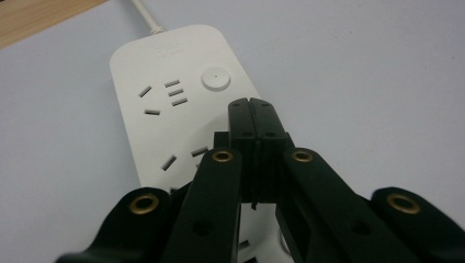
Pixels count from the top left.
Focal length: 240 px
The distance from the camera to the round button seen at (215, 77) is 0.128 m.
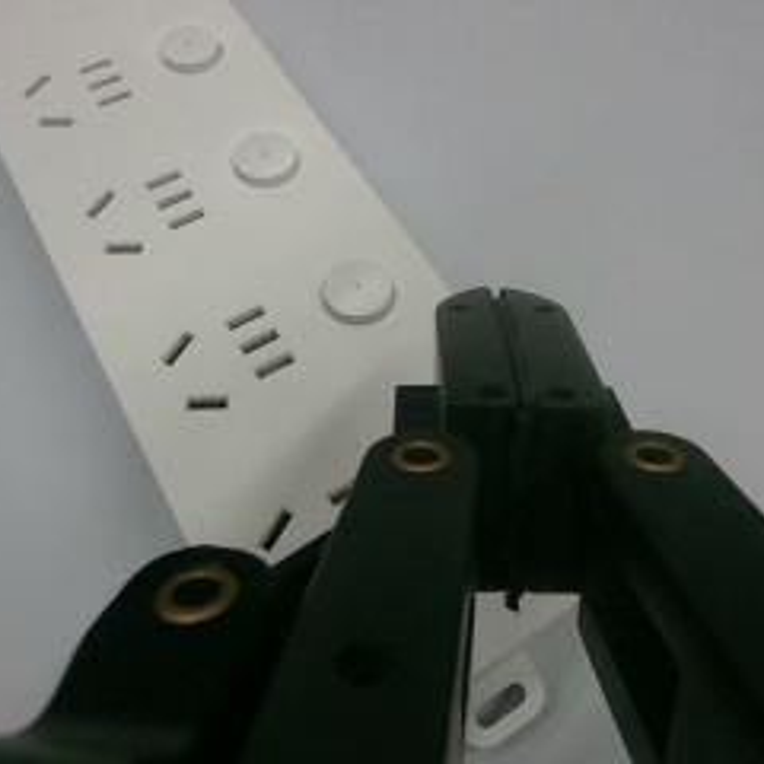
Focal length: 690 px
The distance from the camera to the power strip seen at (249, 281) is 0.145 m.
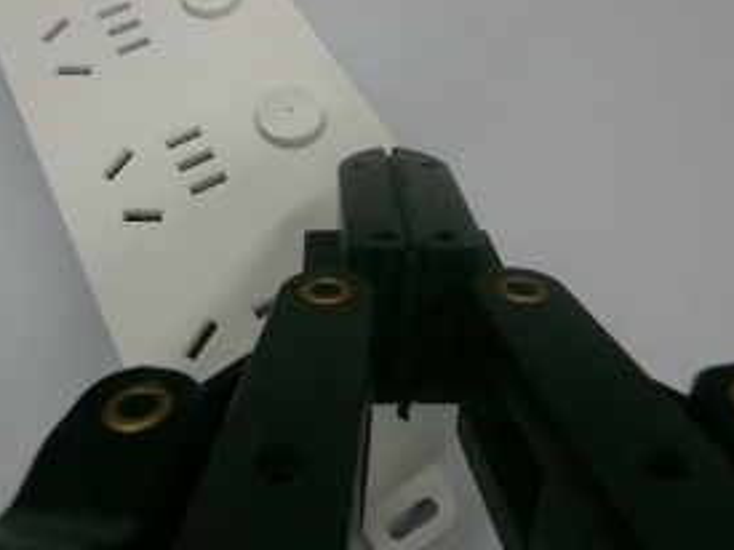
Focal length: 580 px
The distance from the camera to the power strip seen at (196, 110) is 0.128 m.
